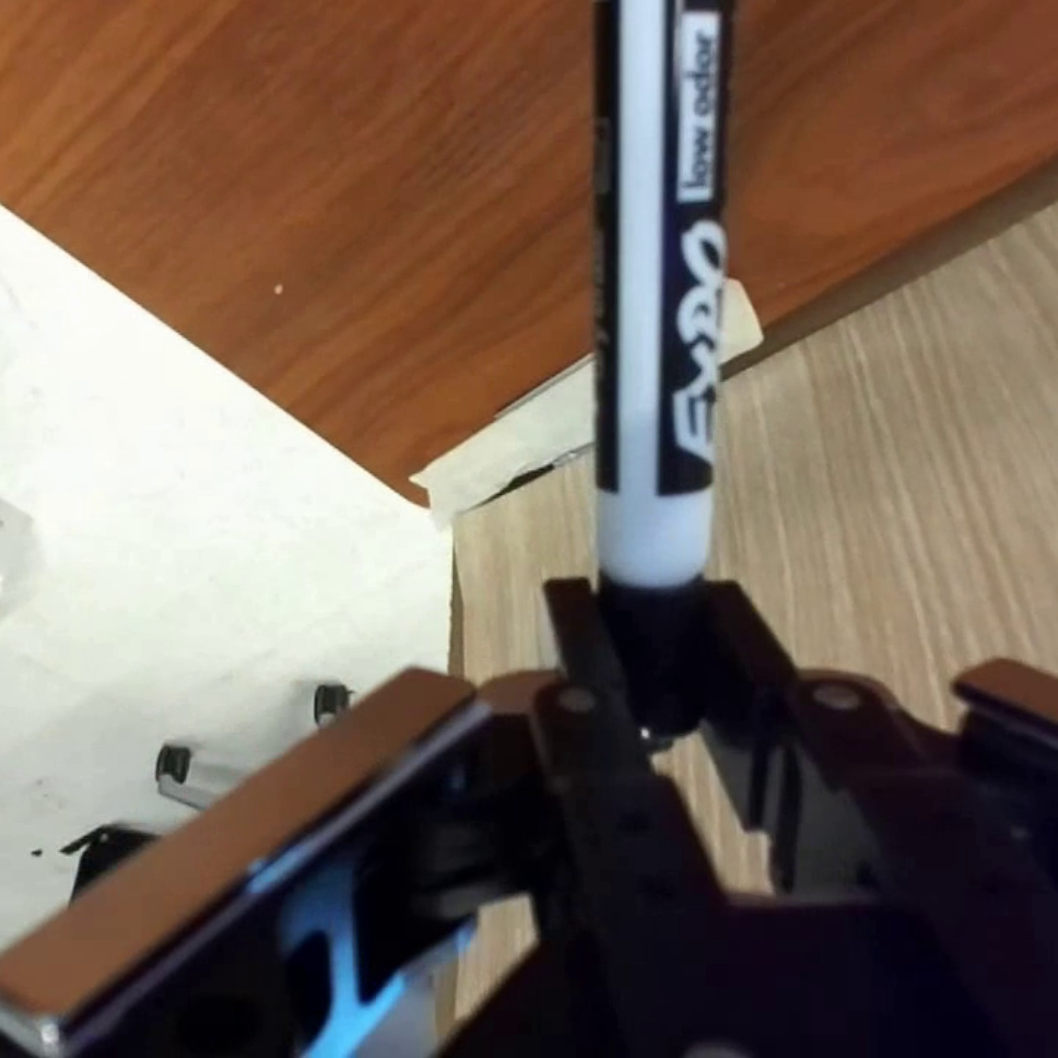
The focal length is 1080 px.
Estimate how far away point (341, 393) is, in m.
0.32
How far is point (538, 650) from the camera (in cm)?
31.5
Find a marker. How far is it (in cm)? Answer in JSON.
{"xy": [660, 296], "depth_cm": 14.2}
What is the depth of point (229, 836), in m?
0.10
